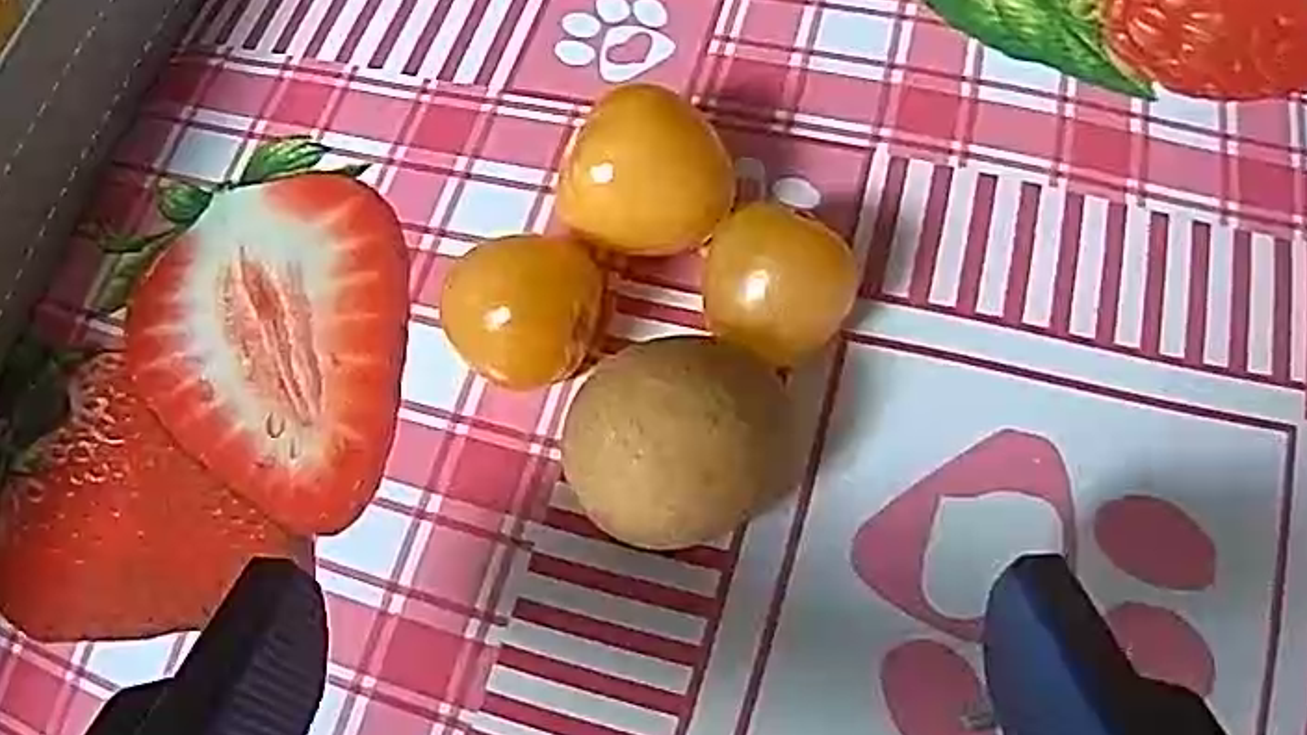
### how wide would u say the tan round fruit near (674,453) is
Probably around 27 mm.

